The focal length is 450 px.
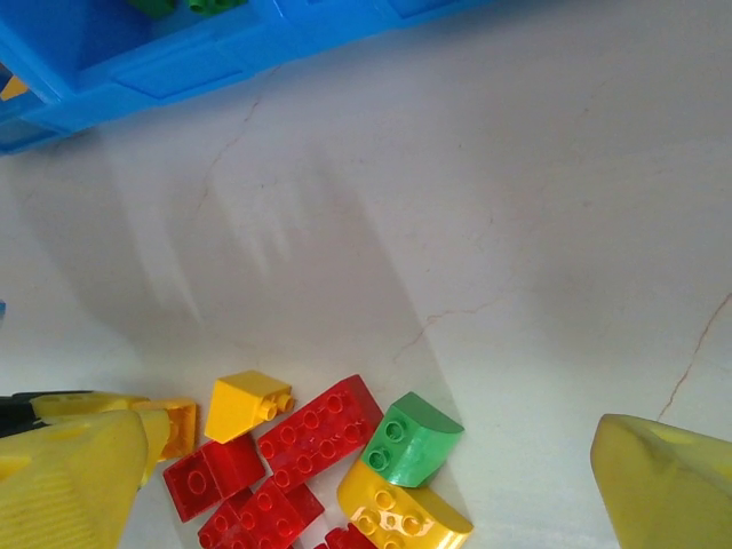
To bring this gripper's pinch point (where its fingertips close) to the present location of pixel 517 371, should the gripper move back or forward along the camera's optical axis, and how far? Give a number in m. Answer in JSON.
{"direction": "forward", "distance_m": 0.110}

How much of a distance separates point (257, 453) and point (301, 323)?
0.08 meters

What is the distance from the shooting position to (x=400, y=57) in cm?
23.2

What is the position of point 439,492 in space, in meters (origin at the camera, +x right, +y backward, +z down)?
(0.037, -0.217, 0.106)

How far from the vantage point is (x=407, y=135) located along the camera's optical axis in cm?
22.9

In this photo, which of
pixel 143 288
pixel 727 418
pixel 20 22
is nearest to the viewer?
pixel 727 418

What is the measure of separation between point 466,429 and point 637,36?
0.620 ft

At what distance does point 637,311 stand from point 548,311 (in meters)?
0.04

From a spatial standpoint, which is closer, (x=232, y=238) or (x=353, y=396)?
(x=353, y=396)

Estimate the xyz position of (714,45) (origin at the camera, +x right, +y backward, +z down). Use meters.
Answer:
(0.140, -0.178, -0.092)

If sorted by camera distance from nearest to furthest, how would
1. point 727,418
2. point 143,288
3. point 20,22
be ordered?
point 727,418 → point 20,22 → point 143,288

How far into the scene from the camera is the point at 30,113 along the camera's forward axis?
26.7 centimetres

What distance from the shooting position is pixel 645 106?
0.19 metres

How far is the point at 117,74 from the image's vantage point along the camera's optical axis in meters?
0.24

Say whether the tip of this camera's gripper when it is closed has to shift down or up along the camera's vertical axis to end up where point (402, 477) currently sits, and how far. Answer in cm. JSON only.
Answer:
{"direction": "down", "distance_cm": 5.8}

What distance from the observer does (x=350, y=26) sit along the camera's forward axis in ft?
0.67

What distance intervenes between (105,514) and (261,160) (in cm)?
21.4

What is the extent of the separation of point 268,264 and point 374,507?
13.9 centimetres

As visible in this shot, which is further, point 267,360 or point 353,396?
point 267,360

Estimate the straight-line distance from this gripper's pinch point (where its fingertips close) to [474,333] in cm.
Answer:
12.9

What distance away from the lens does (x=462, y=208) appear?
0.22m

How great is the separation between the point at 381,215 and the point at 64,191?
0.26 meters

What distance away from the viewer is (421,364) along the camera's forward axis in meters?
0.22

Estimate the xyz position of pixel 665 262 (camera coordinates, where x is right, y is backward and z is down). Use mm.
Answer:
(123, -182, -5)

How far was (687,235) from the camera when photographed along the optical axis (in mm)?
180

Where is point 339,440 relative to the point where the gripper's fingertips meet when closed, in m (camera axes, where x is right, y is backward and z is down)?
(-0.013, -0.127, 0.048)
